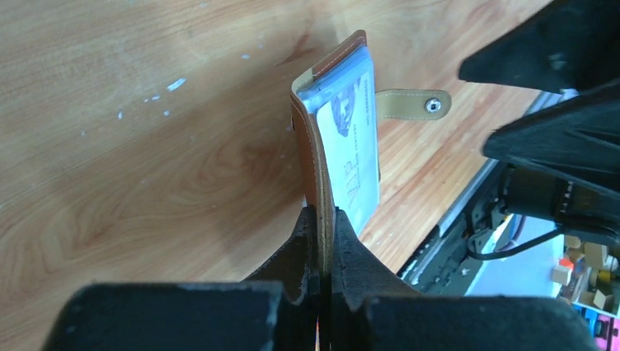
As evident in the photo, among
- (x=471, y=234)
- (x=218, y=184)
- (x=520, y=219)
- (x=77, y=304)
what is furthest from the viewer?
(x=520, y=219)

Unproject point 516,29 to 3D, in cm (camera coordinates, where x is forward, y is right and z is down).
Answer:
(20.0, 12.1, -8.6)

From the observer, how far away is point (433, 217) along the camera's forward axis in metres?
0.334

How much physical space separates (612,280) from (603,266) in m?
0.158

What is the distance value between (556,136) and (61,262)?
212 mm

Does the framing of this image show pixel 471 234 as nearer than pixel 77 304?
No

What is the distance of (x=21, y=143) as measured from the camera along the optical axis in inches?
4.97

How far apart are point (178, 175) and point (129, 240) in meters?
0.033

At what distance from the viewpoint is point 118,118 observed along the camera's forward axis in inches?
5.70

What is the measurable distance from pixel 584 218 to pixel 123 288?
0.441 m

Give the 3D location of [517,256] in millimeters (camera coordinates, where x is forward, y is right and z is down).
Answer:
(540, 326, 128)

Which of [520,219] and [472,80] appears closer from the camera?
[472,80]

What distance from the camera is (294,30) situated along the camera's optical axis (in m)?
0.195

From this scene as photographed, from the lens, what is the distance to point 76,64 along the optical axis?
13.3 cm

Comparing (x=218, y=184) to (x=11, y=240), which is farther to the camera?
(x=218, y=184)

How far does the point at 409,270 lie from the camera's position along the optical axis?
1.049 feet

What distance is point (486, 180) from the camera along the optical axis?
0.405 metres

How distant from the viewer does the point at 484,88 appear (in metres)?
0.370

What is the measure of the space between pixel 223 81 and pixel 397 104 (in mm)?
110

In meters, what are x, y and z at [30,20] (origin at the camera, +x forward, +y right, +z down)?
(0.123, -0.093, -0.052)

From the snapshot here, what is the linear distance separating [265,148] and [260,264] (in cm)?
6.6

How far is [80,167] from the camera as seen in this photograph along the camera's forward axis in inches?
5.46

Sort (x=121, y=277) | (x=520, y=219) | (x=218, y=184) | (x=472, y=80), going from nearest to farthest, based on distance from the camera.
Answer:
(x=121, y=277) → (x=218, y=184) → (x=472, y=80) → (x=520, y=219)
